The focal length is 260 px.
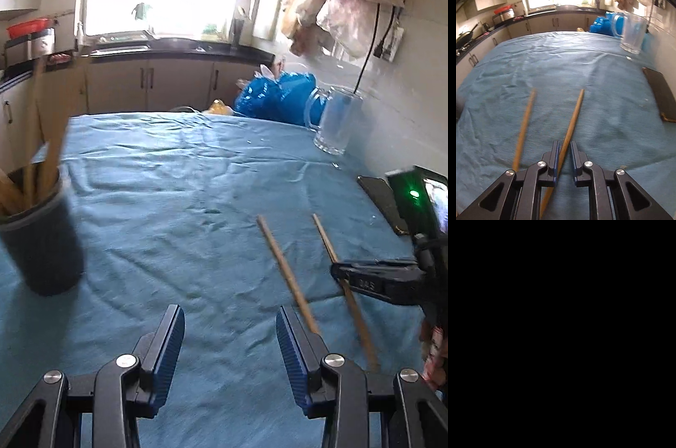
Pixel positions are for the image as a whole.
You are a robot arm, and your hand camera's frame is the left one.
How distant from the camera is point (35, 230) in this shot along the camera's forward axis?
0.153m

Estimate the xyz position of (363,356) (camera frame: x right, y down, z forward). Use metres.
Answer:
(0.135, 0.126, 0.198)

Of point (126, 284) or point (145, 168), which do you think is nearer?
point (126, 284)

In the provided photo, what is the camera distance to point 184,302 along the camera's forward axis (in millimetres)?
221

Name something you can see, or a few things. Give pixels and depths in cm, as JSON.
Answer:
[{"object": "loose chopstick", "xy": [288, 275], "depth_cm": 26.0}, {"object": "blue bag", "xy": [275, 94], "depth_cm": 75.5}, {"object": "dark cup", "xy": [40, 250], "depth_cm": 16.5}]

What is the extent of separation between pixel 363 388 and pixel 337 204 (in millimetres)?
361

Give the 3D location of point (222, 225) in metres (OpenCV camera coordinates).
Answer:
(-0.002, 0.001, 0.304)

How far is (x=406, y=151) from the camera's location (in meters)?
0.508

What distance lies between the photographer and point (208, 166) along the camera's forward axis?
1.307 feet

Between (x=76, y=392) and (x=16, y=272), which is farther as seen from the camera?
(x=16, y=272)

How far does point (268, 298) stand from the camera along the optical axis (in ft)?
0.780

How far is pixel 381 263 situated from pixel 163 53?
1.431 meters

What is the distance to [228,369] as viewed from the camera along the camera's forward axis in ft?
0.592

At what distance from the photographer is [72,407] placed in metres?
0.058

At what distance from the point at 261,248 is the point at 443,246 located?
193 mm

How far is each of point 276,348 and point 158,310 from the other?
0.353 feet

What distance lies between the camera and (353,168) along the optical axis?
1.645 feet

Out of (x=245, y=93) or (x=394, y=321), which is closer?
(x=394, y=321)
